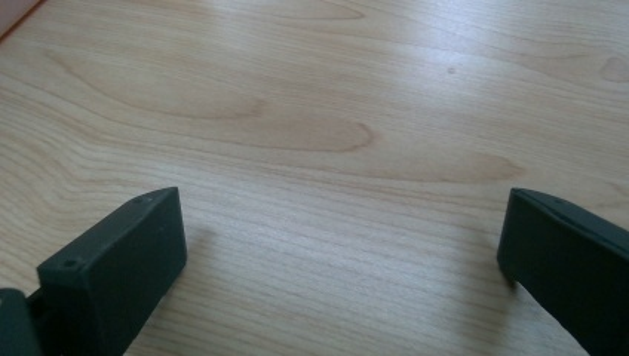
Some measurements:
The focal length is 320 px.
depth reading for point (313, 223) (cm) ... 10.0
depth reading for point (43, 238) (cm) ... 9.9
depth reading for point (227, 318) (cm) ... 8.8
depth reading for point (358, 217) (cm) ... 10.1
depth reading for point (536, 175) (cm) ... 10.7
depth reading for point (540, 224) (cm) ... 7.0
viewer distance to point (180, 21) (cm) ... 14.3
